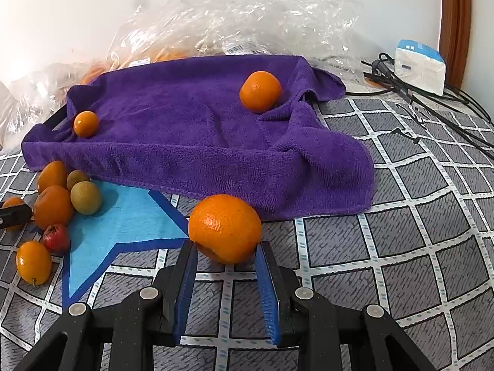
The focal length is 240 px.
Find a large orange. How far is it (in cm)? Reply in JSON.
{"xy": [224, 227], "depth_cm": 11.0}
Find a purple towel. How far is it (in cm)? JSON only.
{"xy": [177, 129], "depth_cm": 23.0}
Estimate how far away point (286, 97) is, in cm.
21.6
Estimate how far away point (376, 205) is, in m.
0.140
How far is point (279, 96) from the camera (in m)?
0.212
